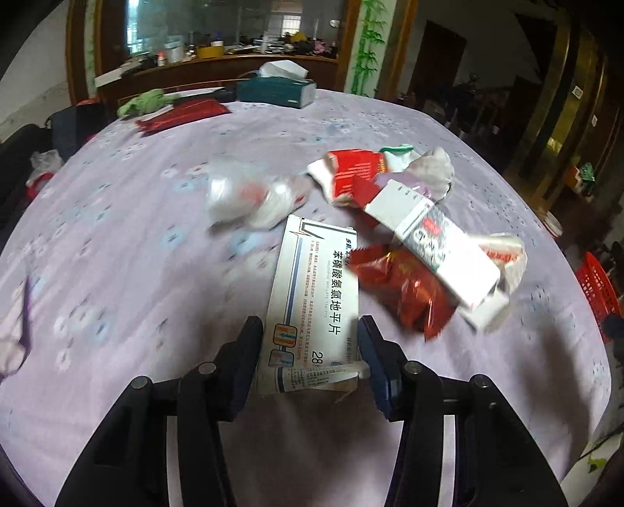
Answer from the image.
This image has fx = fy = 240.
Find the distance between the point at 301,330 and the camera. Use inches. 5.1in
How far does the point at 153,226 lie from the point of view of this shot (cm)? 17.2cm
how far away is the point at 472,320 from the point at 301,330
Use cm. 12.9cm
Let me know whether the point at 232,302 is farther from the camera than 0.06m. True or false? true
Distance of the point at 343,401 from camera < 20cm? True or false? true
